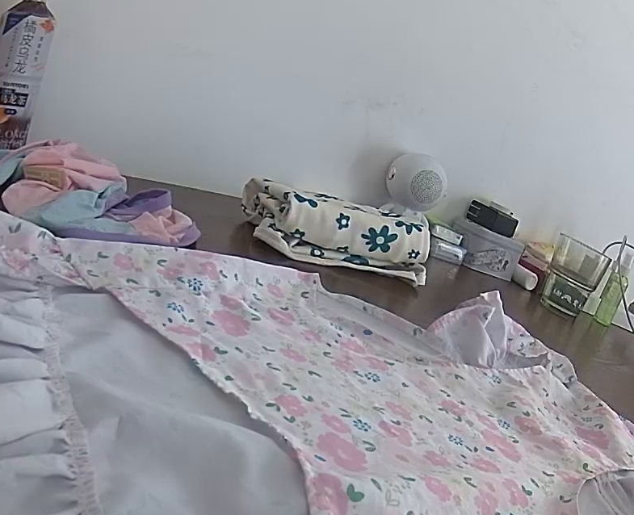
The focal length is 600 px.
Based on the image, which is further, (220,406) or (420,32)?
(420,32)

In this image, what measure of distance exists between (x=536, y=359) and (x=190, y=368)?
1.042ft

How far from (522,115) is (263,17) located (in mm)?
438

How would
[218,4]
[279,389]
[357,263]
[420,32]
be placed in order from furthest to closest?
[420,32] → [218,4] → [357,263] → [279,389]

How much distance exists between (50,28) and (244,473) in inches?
22.60

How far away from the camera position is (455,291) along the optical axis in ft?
2.22

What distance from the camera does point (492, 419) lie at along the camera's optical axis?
34.4 cm

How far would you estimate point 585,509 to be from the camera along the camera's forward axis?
27.6 centimetres

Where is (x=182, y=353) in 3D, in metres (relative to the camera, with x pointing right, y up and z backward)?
(-0.065, -0.046, -0.286)

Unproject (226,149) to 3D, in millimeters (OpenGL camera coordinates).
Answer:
(-113, 143, -770)

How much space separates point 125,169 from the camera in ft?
2.38

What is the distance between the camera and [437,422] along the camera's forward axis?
31.5 centimetres

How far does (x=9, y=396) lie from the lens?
179mm

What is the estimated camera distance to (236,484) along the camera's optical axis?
193 millimetres

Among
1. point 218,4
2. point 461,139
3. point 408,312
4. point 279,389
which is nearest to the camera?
point 279,389

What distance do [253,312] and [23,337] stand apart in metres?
0.16

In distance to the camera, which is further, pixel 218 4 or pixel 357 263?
pixel 218 4

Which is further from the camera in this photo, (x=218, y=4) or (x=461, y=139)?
(x=461, y=139)

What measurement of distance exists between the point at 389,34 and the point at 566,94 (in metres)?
0.34

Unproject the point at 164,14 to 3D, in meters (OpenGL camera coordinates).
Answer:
(-0.173, 0.307, -0.681)

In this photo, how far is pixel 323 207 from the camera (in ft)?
1.83

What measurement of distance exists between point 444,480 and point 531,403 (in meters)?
0.16

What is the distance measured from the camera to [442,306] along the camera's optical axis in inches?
22.83
